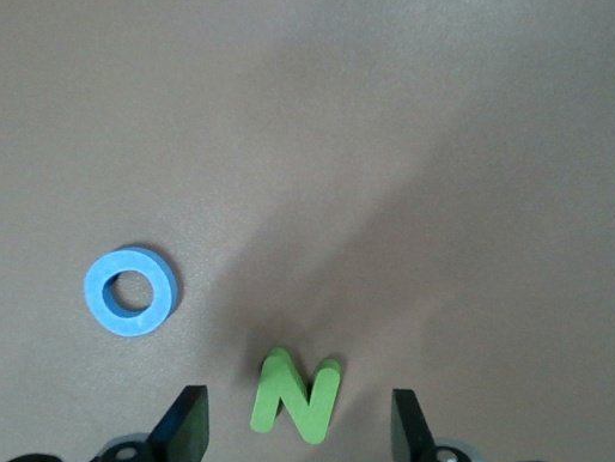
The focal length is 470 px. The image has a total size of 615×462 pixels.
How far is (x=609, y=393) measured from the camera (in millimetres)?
175

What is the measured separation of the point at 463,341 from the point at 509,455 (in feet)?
0.17

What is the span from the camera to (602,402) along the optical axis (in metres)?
0.18

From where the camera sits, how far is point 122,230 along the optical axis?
0.576ft

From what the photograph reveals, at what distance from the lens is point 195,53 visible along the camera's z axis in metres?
0.17

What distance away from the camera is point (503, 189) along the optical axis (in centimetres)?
16.8

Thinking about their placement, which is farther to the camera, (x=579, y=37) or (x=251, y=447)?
(x=251, y=447)

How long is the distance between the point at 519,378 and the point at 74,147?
19.0cm

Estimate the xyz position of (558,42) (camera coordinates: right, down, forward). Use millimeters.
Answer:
(89, -67, 161)

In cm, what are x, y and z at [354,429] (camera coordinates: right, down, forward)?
(1.9, 7.9, 18.2)

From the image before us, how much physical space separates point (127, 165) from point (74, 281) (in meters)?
0.05

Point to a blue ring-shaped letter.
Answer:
[131,291]

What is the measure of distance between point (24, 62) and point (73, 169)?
0.04 meters

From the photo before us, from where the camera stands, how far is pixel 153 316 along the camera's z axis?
0.564 ft

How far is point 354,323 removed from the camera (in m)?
0.18

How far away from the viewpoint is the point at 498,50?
0.16 meters
